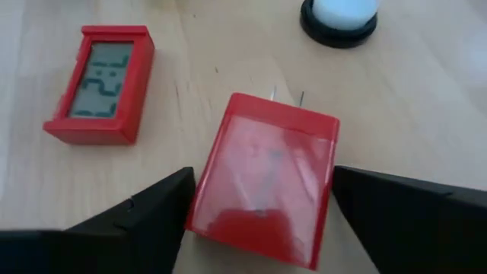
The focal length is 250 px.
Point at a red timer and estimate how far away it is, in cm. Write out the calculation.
Pixel: (99, 113)
Opposite edges: (72, 77), (145, 92)
Apparent size = sqrt((145 - 72)^2 + (92 - 77)^2) = 75 px
Real size: about 3.5 cm
Depth = focal length * real size / apparent size = 250 * 3.5 / 75 = 11.7 cm
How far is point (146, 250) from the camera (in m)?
0.07
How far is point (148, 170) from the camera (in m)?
0.11
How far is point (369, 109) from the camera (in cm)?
12.8
